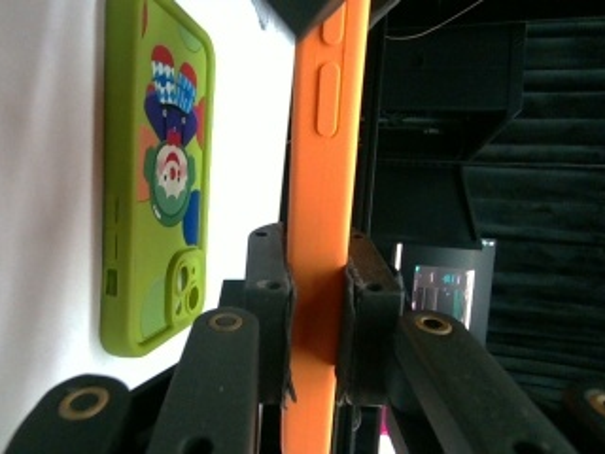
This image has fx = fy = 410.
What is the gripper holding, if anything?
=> An orange phone case
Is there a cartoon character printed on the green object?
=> Yes, a cartoon character is printed on it.
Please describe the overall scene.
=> The image appears turned on its side and shows a dark gripper with its jaws closed on an orange phone case. A green phone case with a colourful cartoon print lies on a white surface to the left. The background on the right is dark, with black equipment, a lit screen and what looks like draped dark fabric.
Estimate the camera's range to the green cartoon-print phone case at (155, 178). Roughly is fine. Answer in a sentence.
=> The range from the camera to the green cartoon-print phone case at (155, 178) is 17 centimetres.
What is the distance between the camera and the spot at pixel (329, 244)? Roughly is fine. Answer in a sentence.
=> From where the picture was taken, the spot at pixel (329, 244) is about 8 centimetres away.
The spot at pixel (95, 52) — depth? Roughly is fine. Answer in a sentence.
=> The range from the camera to the spot at pixel (95, 52) is 14 centimetres.
